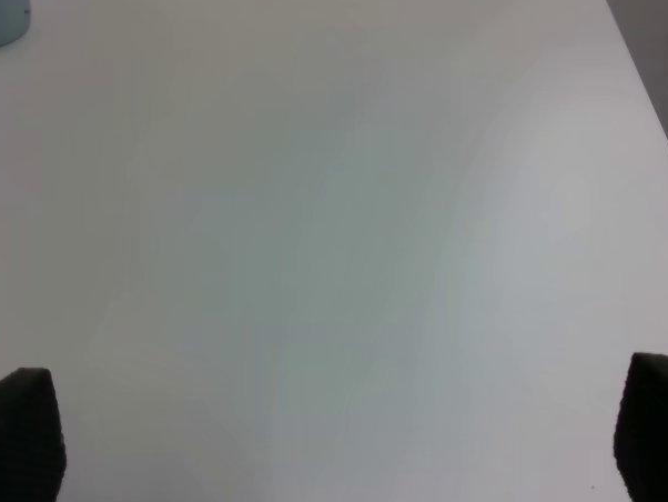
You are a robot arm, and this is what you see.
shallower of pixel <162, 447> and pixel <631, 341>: pixel <162, 447>
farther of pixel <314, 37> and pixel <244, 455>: pixel <314, 37>
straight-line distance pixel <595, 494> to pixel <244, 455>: 18.6 centimeters
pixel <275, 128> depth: 49.3 centimeters
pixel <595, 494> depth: 35.7 centimeters
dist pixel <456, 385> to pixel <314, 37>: 31.9 centimeters
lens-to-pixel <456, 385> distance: 38.7 centimeters
